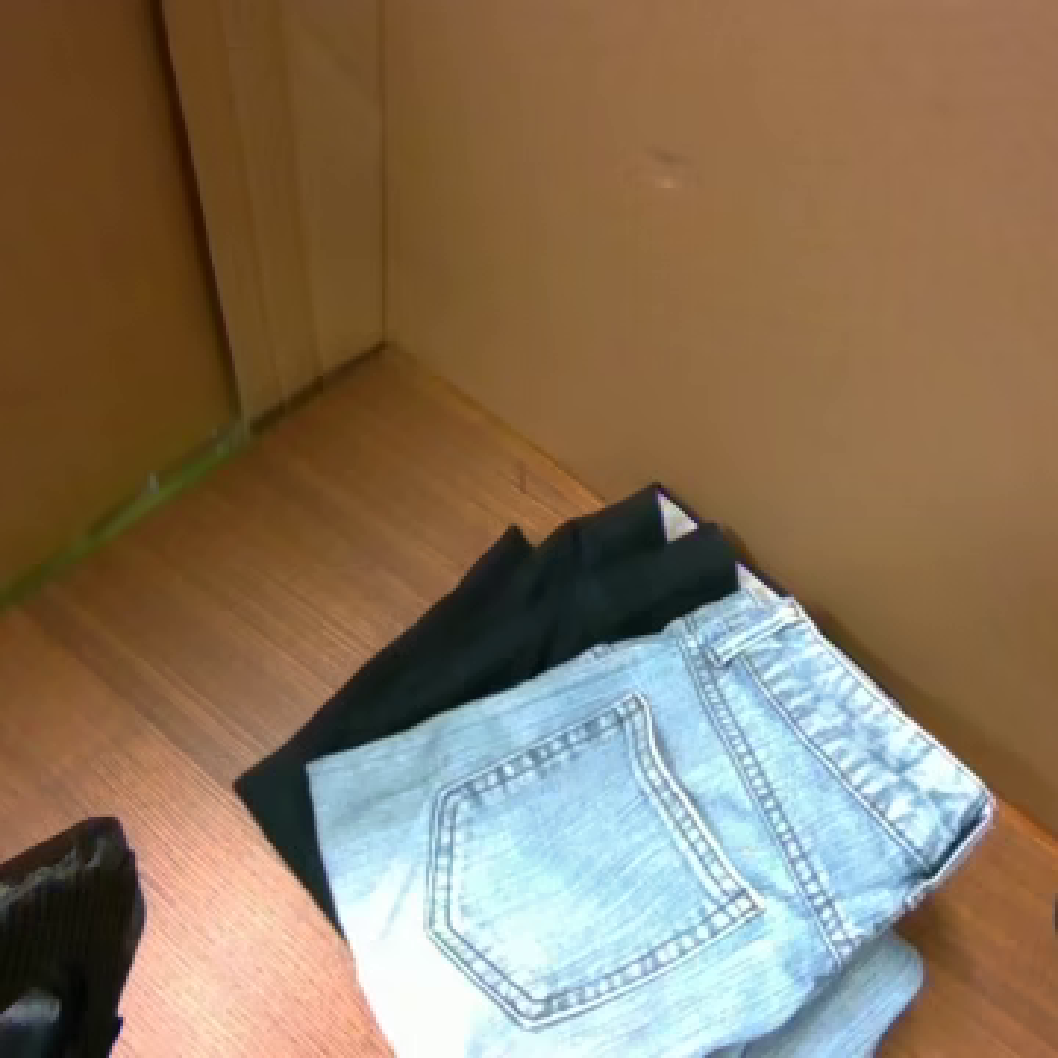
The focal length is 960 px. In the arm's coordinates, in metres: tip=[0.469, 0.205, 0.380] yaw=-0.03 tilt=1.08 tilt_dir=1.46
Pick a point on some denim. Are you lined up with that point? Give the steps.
Denim: pixel (636, 841)
Where the gripper would land, going straight down: below the image
Gap right in the image ≈ 0.066 m
Gap up in the image ≈ 0.104 m
Image right, in the arm's axes = (cos(yaw), sin(yaw)) = (cos(-0.03), sin(-0.03)) = (1.000, -0.030)
Image up, in the arm's axes = (-sin(yaw), cos(yaw)) = (0.030, 1.000)
Move = gap right * image right + gap up * image up = 0.066 * (1.000, -0.030) + 0.104 * (0.030, 1.000) = (0.069, 0.102) m
Goal = tip + move = (0.469, 0.205) + (0.069, 0.102) = (0.538, 0.307) m
Distance to move = sqrt(0.069^2 + 0.102^2) = 0.123 m
Lined up (within 0.02 m)? 0.123 >= 0.02, so no
